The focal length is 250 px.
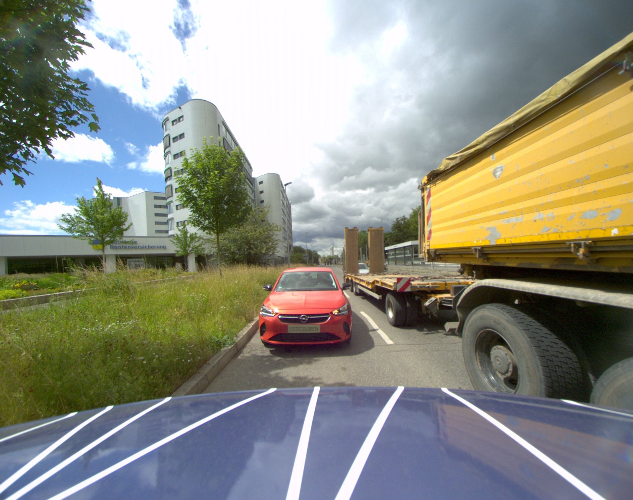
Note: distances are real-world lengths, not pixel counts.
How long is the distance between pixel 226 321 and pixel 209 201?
21.6 ft

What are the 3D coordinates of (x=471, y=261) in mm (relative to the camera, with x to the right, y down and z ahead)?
(1648, 122, 2609)

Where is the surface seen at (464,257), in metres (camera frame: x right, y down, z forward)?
(1.56, 0.09, 2.58)

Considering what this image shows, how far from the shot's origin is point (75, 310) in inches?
234

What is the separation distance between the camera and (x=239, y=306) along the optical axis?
6.73 m

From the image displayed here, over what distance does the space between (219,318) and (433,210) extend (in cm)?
516

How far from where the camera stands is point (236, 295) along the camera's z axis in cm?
729

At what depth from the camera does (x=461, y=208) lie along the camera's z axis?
261cm

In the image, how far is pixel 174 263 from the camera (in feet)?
141

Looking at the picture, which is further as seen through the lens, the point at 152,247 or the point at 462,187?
the point at 152,247

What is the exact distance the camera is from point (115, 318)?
208 inches

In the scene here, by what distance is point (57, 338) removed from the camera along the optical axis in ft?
14.6

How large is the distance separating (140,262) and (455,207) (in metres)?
48.6

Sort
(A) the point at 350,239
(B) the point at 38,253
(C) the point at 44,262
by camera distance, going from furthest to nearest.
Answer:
1. (C) the point at 44,262
2. (B) the point at 38,253
3. (A) the point at 350,239

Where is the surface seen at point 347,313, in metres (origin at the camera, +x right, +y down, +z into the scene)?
(0.58, 1.18, 4.49)

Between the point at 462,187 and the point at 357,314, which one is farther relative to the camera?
the point at 357,314

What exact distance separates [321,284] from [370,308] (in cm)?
329

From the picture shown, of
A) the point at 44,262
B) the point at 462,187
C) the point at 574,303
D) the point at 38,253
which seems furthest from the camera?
the point at 44,262

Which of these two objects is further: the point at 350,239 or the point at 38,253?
the point at 38,253

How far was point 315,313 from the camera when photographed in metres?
4.10

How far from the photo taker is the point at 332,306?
14.6 ft

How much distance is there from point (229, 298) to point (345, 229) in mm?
8730

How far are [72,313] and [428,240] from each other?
318 inches
